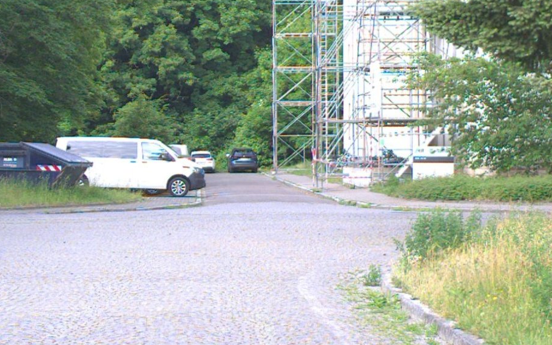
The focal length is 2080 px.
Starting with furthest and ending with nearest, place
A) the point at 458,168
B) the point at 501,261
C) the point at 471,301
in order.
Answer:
the point at 458,168 → the point at 501,261 → the point at 471,301

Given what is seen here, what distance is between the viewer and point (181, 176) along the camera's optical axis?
229 ft

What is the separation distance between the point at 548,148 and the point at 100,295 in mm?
36413

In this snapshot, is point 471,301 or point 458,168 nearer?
point 471,301

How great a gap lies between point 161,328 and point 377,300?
5.04 metres

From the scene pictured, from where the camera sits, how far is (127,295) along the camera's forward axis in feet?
73.1

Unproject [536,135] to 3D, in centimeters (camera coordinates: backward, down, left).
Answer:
(-5698, -100, -710)

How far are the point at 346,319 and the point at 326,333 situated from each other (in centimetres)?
159

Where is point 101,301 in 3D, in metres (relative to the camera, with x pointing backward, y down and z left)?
(-21.56, 1.34, 1.81)

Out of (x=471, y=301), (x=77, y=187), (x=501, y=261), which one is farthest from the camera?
(x=77, y=187)

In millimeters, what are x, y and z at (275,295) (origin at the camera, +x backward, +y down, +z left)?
(-22467, 1322, 3)

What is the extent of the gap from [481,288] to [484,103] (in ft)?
166

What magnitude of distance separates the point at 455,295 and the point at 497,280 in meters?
0.45

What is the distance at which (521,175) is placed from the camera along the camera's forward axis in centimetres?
6350

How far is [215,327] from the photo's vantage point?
706 inches

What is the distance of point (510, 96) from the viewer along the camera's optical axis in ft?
189

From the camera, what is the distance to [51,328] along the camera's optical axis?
58.0 ft

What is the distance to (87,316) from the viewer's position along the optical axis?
1915 cm

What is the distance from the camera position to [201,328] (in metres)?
17.9

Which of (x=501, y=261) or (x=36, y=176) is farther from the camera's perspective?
(x=36, y=176)

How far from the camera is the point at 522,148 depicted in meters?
63.4

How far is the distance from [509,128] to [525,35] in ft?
94.0
